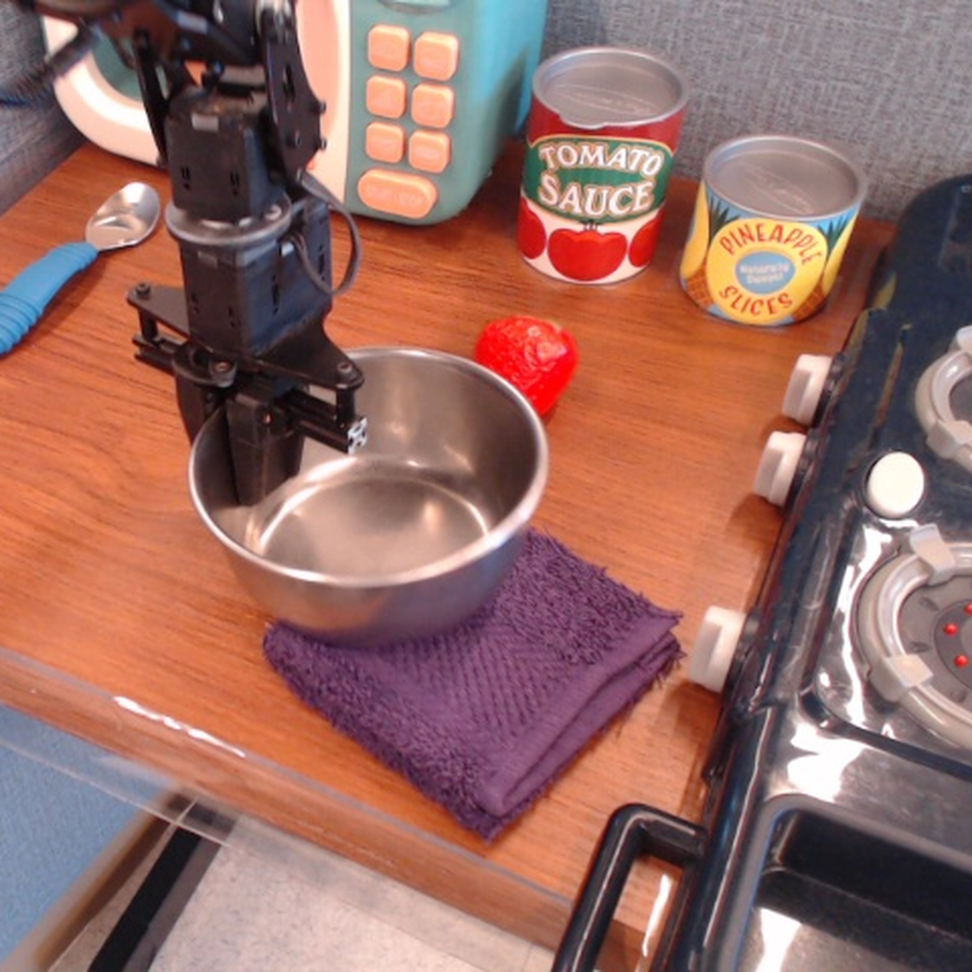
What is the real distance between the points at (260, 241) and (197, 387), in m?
0.066
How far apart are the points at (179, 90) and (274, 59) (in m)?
0.050
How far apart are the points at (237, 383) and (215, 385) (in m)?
0.012
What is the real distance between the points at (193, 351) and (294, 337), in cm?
4.1
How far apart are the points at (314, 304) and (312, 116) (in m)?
0.065
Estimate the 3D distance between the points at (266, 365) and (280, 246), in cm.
3.9
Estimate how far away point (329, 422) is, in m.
0.405
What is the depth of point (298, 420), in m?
0.414
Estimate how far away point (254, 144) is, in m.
0.367
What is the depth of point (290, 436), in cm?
44.4
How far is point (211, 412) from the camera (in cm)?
43.8
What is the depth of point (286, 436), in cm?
44.5
